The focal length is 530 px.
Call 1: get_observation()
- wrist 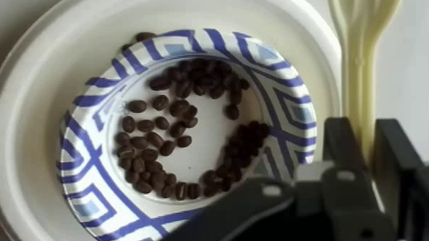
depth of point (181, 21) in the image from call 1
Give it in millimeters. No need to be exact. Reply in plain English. It's about 295 mm away.
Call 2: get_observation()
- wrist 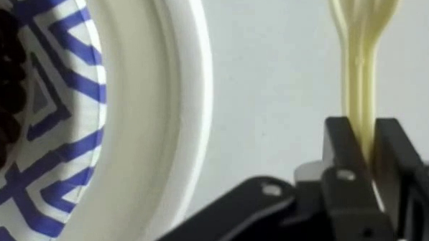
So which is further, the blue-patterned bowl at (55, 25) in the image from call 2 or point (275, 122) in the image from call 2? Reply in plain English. I'd go with point (275, 122) in the image from call 2.
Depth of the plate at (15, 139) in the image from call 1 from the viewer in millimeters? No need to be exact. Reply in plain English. 290 mm from the camera.
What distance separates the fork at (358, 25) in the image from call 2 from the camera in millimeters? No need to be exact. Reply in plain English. Close to 167 mm.
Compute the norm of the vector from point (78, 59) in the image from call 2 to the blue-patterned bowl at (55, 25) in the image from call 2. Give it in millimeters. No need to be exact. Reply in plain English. About 12 mm.
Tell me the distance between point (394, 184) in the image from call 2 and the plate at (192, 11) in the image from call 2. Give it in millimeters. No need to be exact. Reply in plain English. I get 88 mm.
